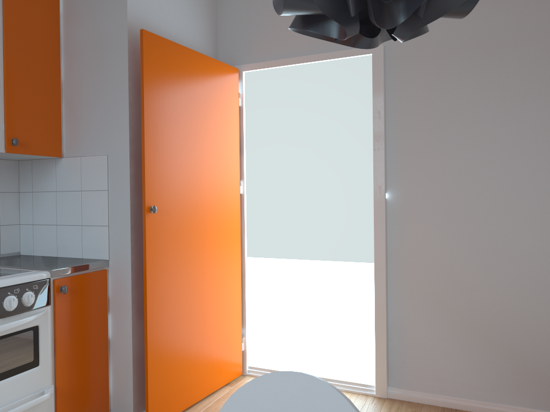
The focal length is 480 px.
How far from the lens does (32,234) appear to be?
107 inches

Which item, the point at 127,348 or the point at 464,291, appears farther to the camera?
the point at 464,291

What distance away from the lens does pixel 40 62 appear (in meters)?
2.49

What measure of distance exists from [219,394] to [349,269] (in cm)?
1216

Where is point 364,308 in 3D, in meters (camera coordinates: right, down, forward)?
(2.10, 2.17, 9.58)

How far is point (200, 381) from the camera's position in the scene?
274 cm

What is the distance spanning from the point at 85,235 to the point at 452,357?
2120mm

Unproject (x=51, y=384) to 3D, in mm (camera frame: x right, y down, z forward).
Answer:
(-948, 834, 2160)

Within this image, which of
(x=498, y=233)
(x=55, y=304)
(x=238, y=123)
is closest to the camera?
(x=55, y=304)

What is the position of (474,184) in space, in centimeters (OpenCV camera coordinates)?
(116, -9, 259)

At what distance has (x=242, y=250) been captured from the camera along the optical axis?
316 cm

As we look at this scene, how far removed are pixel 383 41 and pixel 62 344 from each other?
2233mm

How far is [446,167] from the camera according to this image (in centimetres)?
265

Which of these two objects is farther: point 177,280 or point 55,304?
point 177,280

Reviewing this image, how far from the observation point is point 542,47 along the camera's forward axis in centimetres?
244

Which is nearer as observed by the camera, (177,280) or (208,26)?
(177,280)

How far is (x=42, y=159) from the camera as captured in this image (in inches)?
106

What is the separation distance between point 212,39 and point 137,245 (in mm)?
1533

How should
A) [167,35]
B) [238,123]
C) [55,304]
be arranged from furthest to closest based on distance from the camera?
[238,123] → [167,35] → [55,304]

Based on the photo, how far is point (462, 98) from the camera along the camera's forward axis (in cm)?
261

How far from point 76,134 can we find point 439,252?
2108 mm

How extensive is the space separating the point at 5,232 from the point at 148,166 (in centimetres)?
99

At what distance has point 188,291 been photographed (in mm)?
2660
